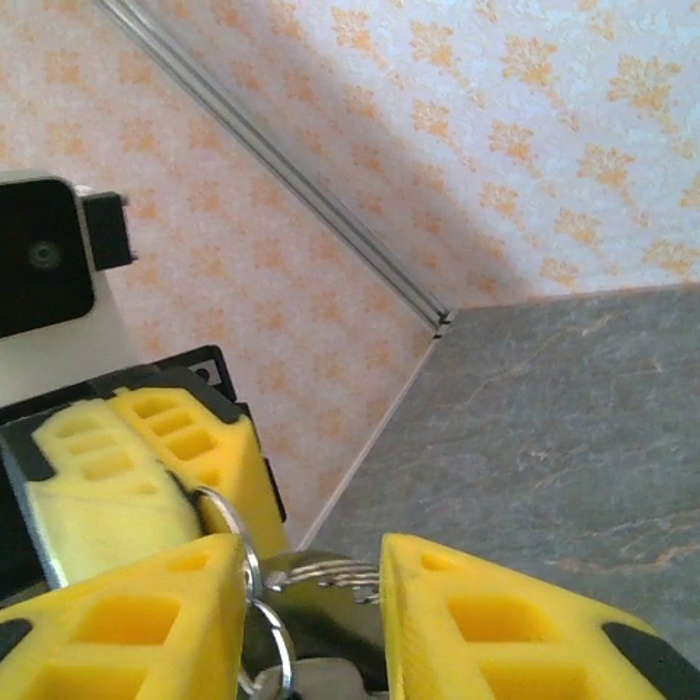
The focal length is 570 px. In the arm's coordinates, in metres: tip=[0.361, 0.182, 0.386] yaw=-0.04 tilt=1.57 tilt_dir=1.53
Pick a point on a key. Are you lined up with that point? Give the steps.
Key: at (323, 678)
Where the gripper would land, going straight down: below the picture
Offset right in the picture ≈ -0.018 m
Offset up in the picture ≈ -0.004 m
Picture right, in the arm's axes = (cos(yaw), sin(yaw)) = (cos(-0.04), sin(-0.04)) = (0.999, -0.040)
Picture up, in the arm's axes = (-sin(yaw), cos(yaw)) = (0.040, 0.999)
Move = offset right × picture right + offset up × picture up = -0.018 × (0.999, -0.040) + (-0.004) × (0.040, 0.999) = (-0.018, -0.003) m
New position = tip + move = (0.361, 0.182) + (-0.018, -0.003) = (0.343, 0.179) m
Distance to move = √((-0.018)² + (-0.003)²) = 0.018 m
Lined up (within 0.02 m)? 0.018 < 0.02, so yes
